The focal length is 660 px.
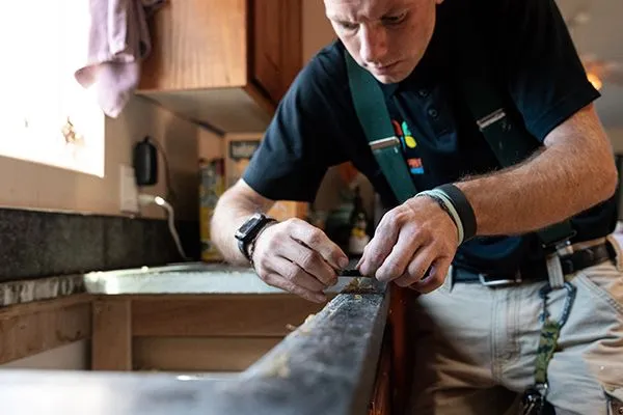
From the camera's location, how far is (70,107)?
4.09 feet

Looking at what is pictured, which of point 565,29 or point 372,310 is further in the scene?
point 565,29

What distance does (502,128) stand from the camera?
98 centimetres

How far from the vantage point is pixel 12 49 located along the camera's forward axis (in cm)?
110

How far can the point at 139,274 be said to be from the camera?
117 cm

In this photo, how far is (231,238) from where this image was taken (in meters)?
1.04

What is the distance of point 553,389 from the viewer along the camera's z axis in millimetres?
997

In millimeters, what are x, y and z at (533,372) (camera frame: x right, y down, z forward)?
(346, 259, 1030)

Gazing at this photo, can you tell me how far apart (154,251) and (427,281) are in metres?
0.90

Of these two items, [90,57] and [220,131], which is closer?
[90,57]

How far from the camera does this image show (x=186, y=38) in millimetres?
1368

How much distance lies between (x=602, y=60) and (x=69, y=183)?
11.1ft

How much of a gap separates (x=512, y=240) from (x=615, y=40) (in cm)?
287

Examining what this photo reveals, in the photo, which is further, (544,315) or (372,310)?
(544,315)

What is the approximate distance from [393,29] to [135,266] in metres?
0.76

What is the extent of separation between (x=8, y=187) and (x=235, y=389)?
2.60 feet

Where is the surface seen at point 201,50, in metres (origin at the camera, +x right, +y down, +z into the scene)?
(-0.23, -0.32, 1.36)

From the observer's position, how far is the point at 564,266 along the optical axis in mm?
1018

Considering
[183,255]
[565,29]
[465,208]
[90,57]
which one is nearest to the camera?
[465,208]

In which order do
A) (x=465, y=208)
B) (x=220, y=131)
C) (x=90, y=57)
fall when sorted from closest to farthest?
(x=465, y=208), (x=90, y=57), (x=220, y=131)

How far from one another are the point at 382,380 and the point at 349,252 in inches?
48.6

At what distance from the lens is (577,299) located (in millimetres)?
1003

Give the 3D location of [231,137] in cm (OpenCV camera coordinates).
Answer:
(-22, -19, 178)
